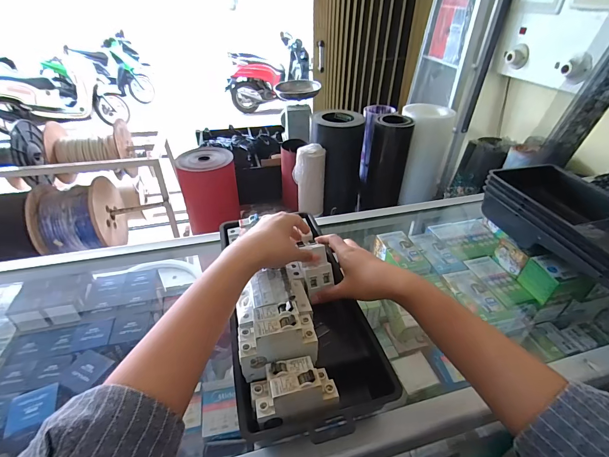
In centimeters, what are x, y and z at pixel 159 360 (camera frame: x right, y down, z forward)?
(-10.5, 9.6, 22.9)

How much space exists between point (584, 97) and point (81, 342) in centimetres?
121.9

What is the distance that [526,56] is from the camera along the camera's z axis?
1466mm

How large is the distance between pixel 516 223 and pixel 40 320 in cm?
80.4

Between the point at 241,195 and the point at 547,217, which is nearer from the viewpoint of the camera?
the point at 547,217

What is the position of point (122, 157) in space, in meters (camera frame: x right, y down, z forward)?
(-0.784, -0.306, 1.361)

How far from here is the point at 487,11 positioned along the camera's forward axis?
153.3 cm

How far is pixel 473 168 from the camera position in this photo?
1.15 meters

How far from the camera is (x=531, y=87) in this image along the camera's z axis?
4.874ft

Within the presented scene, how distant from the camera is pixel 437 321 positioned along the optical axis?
305 millimetres

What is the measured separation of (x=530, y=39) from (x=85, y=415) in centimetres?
195.3

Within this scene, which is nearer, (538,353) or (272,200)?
(538,353)

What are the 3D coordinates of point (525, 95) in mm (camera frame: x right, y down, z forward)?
(1071, -644, 1530)

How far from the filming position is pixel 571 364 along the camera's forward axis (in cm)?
38.3

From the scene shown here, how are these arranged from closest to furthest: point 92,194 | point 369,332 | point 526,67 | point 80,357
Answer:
1. point 369,332
2. point 80,357
3. point 92,194
4. point 526,67

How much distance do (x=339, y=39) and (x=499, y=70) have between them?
106.0 cm

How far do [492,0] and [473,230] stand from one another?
1.47 meters

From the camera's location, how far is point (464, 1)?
1.60 m

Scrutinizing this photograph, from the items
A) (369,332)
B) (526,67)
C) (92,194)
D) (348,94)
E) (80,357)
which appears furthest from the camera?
(348,94)

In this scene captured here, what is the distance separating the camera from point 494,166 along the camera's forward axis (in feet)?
3.76

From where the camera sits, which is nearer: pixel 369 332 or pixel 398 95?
pixel 369 332

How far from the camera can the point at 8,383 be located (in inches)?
16.77

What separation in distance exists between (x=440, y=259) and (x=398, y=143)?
0.87m
